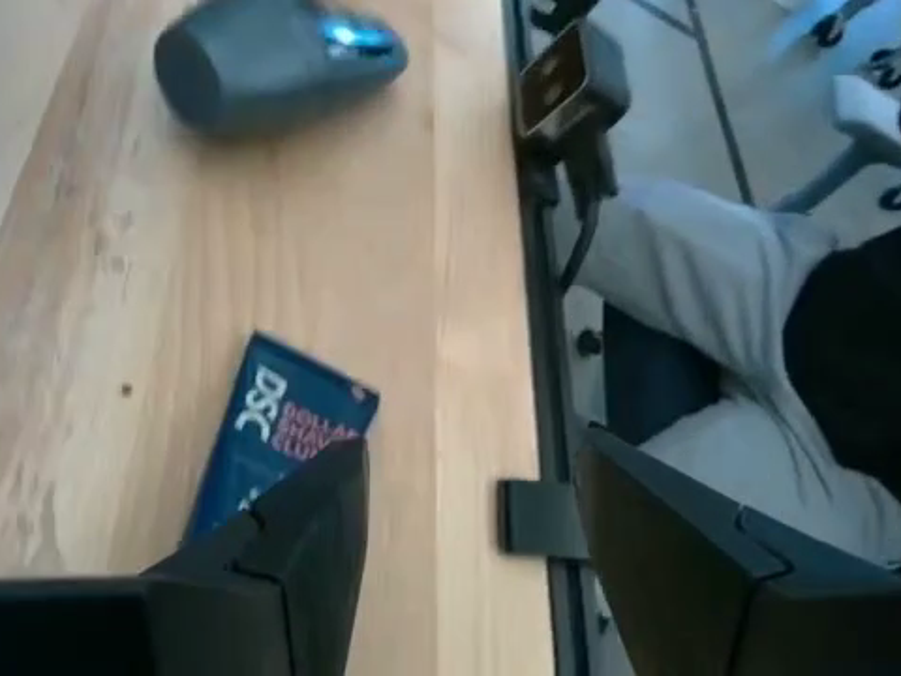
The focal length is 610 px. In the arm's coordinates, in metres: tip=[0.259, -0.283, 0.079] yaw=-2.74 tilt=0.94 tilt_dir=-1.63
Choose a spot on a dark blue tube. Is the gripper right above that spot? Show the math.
Dark blue tube: at (276, 447)
Spot straight below the gripper: (293, 524)
Offset right in the image ≈ -0.012 m
Offset up in the image ≈ 0.017 m
Image right, in the arm's axes = (cos(yaw), sin(yaw)) = (cos(-2.74), sin(-2.74)) = (-0.920, -0.391)
Image up, in the arm's axes = (-sin(yaw), cos(yaw)) = (0.391, -0.920)
Move = offset right × image right + offset up × image up = -0.012 × (-0.920, -0.391) + 0.017 × (0.391, -0.920) = (0.018, -0.011) m
Goal = tip + move = (0.259, -0.283) + (0.018, -0.011) = (0.277, -0.294) m
Length of the move = √(0.018² + (-0.011)²) = 0.021 m
Lined up (within 0.02 m)? 0.021 ≥ 0.02, so no
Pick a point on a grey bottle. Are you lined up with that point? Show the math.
Grey bottle: at (267, 61)
Spot straight below the gripper: (293, 524)
Offset right in the image ≈ -0.035 m
Offset up in the image ≈ 0.132 m
Image right, in the arm's axes = (cos(yaw), sin(yaw)) = (cos(-2.74), sin(-2.74)) = (-0.920, -0.391)
Image up, in the arm's axes = (-sin(yaw), cos(yaw)) = (0.391, -0.920)
Move = offset right × image right + offset up × image up = -0.035 × (-0.920, -0.391) + 0.132 × (0.391, -0.920) = (0.084, -0.108) m
Goal = tip + move = (0.259, -0.283) + (0.084, -0.108) = (0.343, -0.391) m
Length of the move = √(0.084² + (-0.108)²) = 0.137 m
Lined up (within 0.02 m)? 0.137 ≥ 0.02, so no
